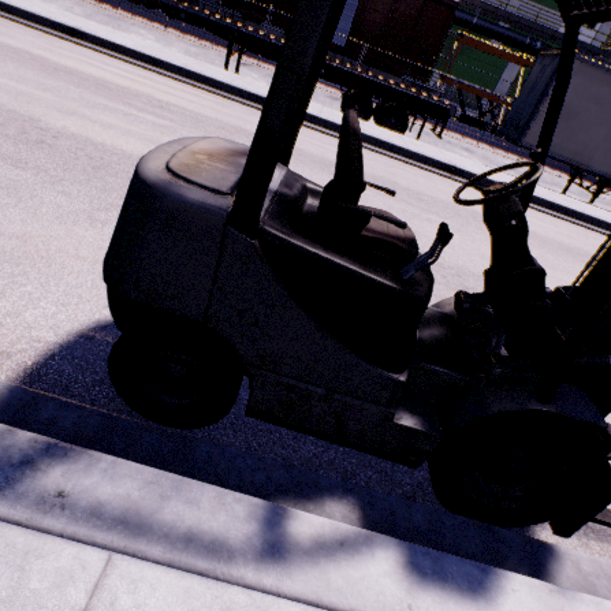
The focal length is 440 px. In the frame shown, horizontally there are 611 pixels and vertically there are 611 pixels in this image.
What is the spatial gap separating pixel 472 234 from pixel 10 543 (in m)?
7.49

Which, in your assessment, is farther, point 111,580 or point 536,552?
point 536,552

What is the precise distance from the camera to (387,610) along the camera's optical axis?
1.41m

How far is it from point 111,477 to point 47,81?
7.71m

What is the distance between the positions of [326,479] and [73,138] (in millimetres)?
5079

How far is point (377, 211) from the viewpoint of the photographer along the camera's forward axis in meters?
2.28

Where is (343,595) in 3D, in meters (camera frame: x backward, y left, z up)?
(-1.40, -0.13, -0.98)

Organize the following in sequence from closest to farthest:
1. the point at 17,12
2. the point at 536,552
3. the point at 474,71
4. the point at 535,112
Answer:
the point at 536,552, the point at 17,12, the point at 535,112, the point at 474,71

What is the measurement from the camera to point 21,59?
7.76 meters

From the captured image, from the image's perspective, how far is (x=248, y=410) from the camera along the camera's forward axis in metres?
2.02

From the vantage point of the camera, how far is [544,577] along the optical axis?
6.56ft

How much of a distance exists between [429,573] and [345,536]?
343 mm

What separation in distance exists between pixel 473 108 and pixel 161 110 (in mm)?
34518

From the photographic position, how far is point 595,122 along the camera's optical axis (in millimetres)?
15005

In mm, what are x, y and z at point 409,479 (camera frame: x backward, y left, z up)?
(-2350, -566, -964)

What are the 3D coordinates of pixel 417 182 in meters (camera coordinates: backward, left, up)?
(-9.87, -2.40, 2.61)

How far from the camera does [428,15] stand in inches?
892

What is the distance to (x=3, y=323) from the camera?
2357mm

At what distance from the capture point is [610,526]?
8.00 feet

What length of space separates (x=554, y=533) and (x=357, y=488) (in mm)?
1065

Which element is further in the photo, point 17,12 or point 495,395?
point 17,12

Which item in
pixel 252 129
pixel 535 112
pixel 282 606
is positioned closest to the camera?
pixel 282 606
